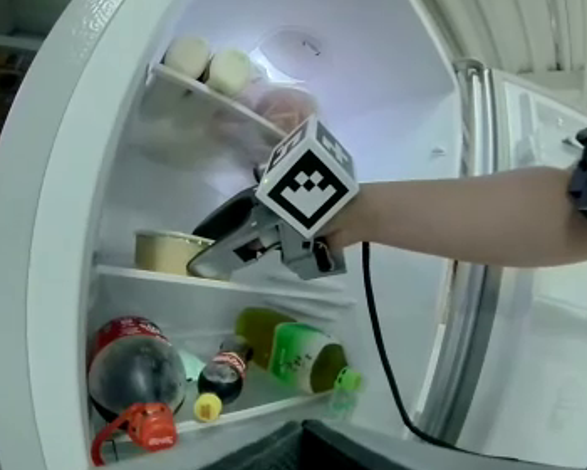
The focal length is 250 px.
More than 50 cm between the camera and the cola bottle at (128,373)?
No

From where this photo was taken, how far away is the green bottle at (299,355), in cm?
Roughly 37.9 cm.

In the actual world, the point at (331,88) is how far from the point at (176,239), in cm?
Just about 43.5 cm.

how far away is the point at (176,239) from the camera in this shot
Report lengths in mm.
I'd estimate 270 mm.

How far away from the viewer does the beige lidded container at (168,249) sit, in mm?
266 mm.

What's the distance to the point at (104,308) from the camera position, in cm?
Around 39.2 cm.

